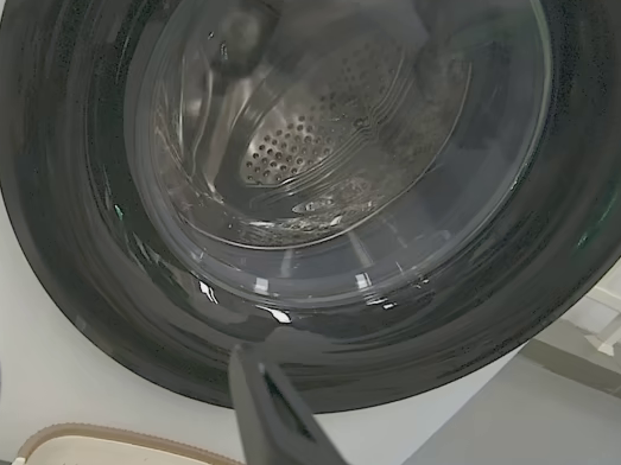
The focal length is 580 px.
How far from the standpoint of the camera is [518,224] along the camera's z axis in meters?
0.511

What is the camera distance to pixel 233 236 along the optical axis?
50.3 cm

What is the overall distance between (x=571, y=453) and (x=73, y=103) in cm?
138.2

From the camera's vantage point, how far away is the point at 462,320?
528 mm

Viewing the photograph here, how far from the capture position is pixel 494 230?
20.28 inches

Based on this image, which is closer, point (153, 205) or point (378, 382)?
point (153, 205)

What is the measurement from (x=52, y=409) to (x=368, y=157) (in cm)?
35.8

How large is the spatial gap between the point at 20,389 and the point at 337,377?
28.0 centimetres

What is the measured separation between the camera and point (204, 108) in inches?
17.28

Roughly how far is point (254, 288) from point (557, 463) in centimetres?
106.4

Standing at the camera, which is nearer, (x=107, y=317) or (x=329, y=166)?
(x=107, y=317)

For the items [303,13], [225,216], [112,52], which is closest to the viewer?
[112,52]

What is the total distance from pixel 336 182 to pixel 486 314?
159 millimetres

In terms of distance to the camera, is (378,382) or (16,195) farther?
(378,382)

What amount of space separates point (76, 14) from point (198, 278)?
0.735 feet

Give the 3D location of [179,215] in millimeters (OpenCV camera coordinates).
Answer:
(-100, -13, 465)

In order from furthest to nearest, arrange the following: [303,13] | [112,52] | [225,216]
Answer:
[225,216], [303,13], [112,52]

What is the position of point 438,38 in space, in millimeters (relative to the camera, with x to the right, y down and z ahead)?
(86, -135, 461)

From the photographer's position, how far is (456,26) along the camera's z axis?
456 millimetres

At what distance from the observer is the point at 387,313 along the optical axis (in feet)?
1.725

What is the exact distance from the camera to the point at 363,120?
49.4 cm

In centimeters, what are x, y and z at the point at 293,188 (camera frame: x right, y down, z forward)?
(-1.4, -3.6, 50.9)

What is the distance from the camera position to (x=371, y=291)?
538mm
